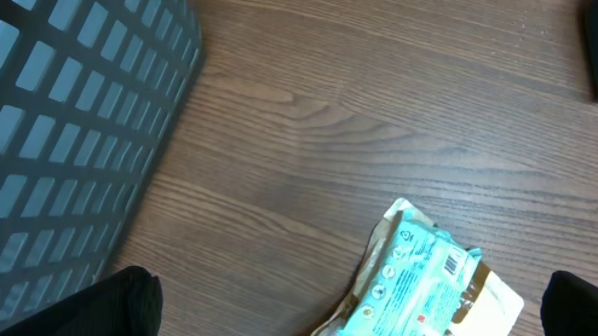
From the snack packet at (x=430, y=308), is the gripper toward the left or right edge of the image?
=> left
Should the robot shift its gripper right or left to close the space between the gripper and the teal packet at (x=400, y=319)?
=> right
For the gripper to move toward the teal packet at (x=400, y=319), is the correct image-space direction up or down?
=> down
